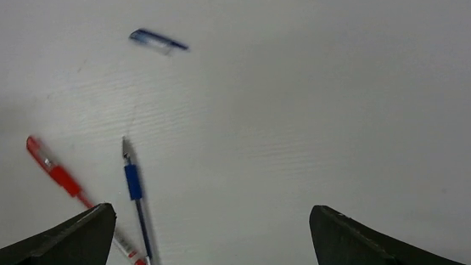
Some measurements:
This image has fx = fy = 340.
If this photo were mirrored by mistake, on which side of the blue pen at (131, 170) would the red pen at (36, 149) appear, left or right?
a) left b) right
b

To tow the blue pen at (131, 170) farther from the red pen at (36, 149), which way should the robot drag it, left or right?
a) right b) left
a

